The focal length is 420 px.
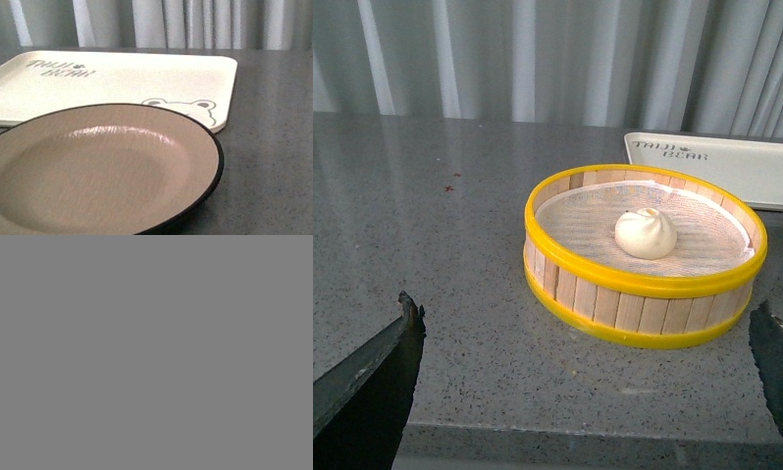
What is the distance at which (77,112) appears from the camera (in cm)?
45.2

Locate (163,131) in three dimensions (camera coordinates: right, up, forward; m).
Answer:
(0.008, -0.015, 0.424)

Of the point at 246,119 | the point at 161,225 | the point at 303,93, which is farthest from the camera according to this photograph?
the point at 303,93

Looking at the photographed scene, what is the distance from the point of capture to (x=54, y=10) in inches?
33.79

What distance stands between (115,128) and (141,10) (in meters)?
0.409

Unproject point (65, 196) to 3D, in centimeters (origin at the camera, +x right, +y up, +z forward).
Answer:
(-7.7, -6.8, 37.3)

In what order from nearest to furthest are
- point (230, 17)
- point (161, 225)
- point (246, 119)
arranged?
point (161, 225) < point (246, 119) < point (230, 17)

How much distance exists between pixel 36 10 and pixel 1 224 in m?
0.603

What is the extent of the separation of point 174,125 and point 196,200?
13.0 cm

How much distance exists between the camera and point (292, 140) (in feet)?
1.531

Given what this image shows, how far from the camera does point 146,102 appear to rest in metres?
0.584

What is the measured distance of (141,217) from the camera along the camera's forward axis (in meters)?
0.321

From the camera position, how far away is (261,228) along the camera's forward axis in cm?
33.8

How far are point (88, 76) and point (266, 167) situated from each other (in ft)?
1.184

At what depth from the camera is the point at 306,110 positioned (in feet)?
1.751

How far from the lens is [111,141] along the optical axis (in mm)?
437

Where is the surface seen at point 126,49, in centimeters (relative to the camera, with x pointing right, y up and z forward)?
(-5.4, 12.7, 82.7)

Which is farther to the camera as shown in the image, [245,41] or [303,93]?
[245,41]

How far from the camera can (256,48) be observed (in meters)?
0.816

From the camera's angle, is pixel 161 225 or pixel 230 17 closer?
pixel 161 225

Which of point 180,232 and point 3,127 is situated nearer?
point 180,232

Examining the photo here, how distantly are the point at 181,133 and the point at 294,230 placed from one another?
14.2 centimetres

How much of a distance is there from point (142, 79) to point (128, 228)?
39.7 centimetres
